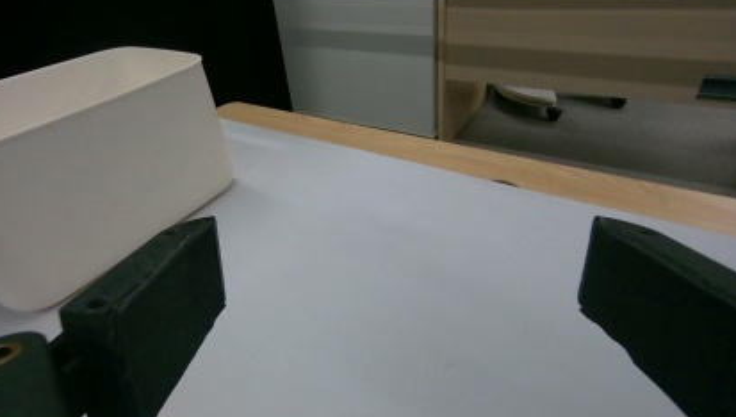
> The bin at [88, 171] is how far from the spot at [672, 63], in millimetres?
1394 millimetres
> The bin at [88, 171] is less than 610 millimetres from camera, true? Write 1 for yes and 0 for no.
1
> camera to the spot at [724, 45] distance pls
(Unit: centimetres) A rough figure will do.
101 centimetres
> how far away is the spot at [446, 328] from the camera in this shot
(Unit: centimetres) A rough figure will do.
28 centimetres
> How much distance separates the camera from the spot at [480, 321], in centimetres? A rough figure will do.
28 centimetres
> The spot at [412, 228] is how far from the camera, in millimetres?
372 millimetres
